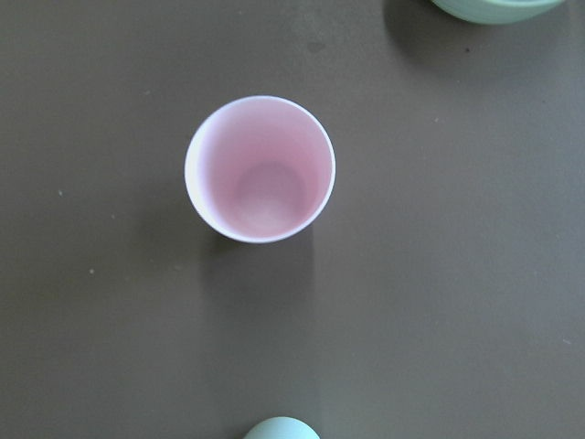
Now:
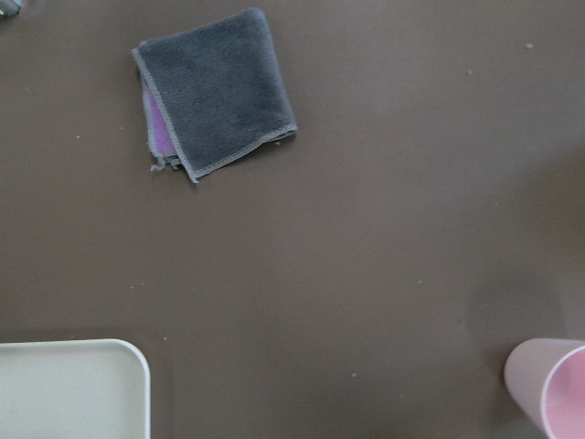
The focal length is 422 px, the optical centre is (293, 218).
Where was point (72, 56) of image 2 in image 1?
out of view
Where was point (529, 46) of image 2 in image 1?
out of view
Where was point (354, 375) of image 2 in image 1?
[57, 193]
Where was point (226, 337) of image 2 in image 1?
out of view
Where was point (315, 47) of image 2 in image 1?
out of view
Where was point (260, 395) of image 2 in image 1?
out of view
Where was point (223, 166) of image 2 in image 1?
out of view
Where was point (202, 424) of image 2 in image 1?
out of view
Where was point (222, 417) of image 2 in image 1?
out of view
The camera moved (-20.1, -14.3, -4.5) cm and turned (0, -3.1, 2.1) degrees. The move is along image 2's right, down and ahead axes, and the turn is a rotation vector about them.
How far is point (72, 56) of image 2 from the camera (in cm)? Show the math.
Match in image 1: out of view, so can't triangulate
Estimated depth ≈ 40.4 cm
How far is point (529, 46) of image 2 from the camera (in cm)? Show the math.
Match in image 1: out of view, so can't triangulate
Estimated depth ≈ 37.4 cm
